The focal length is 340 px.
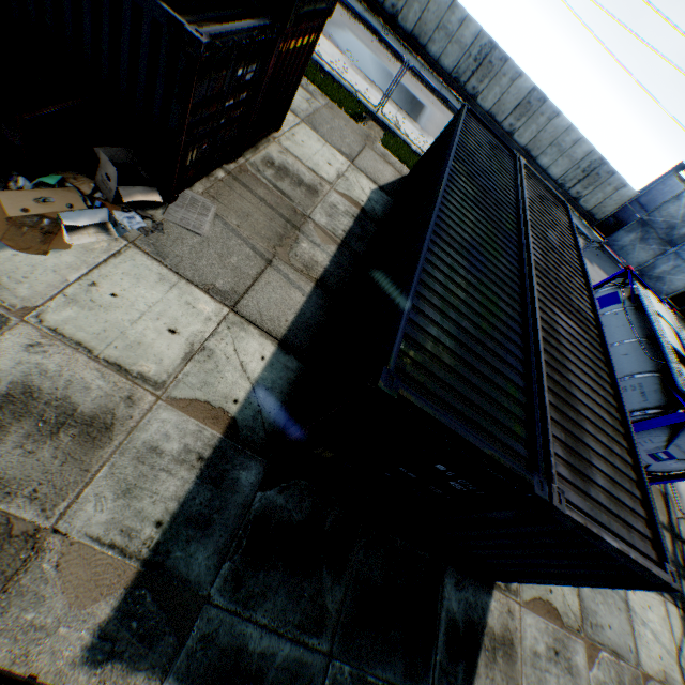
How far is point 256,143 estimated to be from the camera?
939 cm

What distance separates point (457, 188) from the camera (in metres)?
7.68

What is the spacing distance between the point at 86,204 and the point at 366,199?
25.2ft

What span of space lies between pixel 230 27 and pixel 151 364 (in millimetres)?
5412

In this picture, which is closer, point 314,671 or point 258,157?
point 314,671

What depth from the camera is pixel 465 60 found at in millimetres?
22891

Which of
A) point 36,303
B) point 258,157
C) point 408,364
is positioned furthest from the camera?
point 258,157

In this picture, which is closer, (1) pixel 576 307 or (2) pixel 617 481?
(2) pixel 617 481

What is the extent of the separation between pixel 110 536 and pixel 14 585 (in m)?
0.87

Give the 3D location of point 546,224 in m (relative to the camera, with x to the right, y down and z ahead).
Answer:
(6.03, -3.50, 10.13)

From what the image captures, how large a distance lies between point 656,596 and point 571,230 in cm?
1090

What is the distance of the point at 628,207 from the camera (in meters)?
25.7

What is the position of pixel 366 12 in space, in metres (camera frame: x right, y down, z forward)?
(1.55, -21.28, 22.08)

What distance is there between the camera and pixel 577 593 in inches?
310

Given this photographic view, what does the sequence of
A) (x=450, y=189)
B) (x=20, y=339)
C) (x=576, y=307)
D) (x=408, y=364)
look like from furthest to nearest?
(x=576, y=307)
(x=450, y=189)
(x=20, y=339)
(x=408, y=364)

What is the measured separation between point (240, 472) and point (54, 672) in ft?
8.62

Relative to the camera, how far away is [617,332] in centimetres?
1186

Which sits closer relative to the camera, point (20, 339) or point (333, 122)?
point (20, 339)

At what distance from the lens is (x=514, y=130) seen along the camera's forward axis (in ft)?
81.0

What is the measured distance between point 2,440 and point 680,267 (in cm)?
3971

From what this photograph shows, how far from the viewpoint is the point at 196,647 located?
13.5 ft

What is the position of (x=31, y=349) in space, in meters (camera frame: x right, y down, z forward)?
(-4.20, 0.09, 4.62)

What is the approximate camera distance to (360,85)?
15.5 metres
